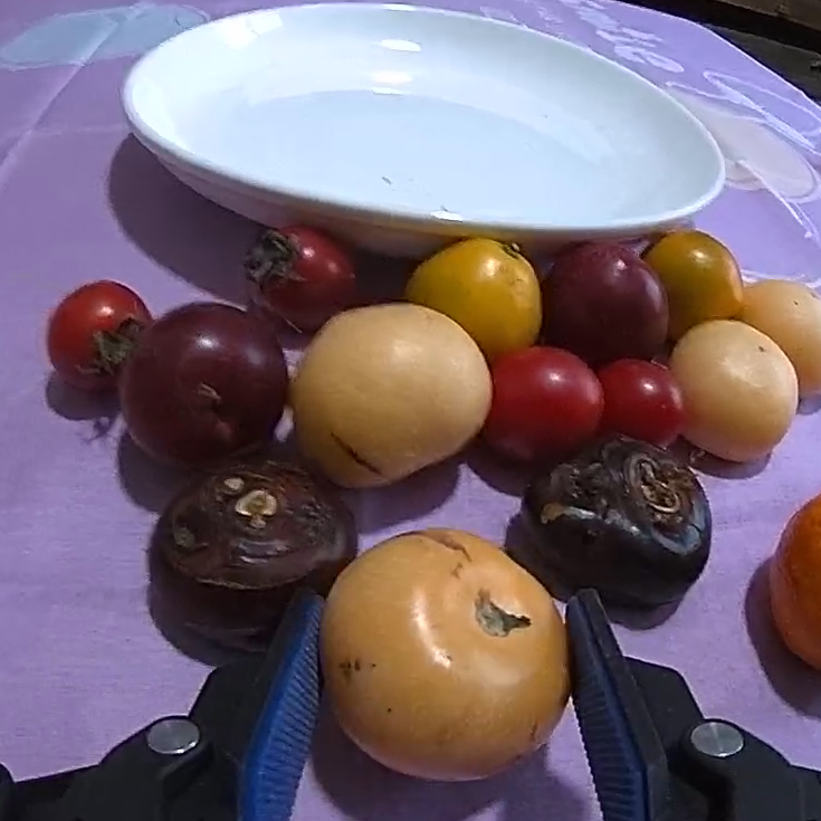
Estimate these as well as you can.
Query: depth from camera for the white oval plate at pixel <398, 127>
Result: 29.2 cm
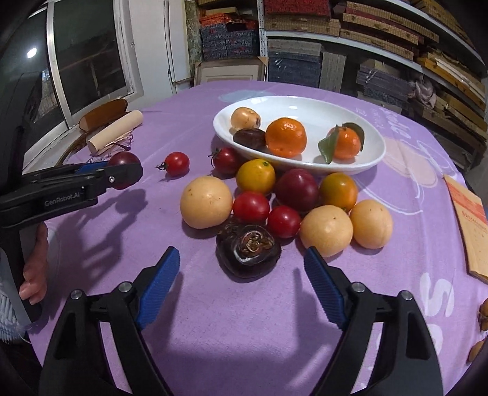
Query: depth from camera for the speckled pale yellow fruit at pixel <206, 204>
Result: 14.2 cm
